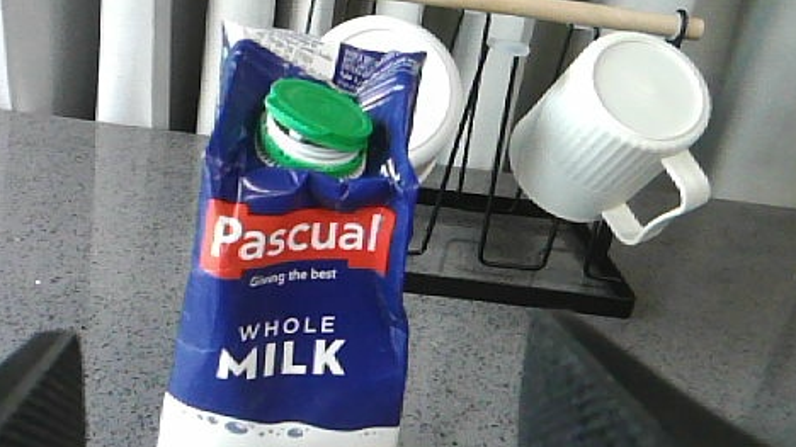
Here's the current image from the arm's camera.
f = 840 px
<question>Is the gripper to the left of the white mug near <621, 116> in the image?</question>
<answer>yes</answer>
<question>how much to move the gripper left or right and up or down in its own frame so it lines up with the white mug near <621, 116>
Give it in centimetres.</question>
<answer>It's 16.2 cm right and 5.7 cm down.</answer>
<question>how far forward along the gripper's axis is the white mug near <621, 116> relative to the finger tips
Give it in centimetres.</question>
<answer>About 32.3 cm along the axis.</answer>
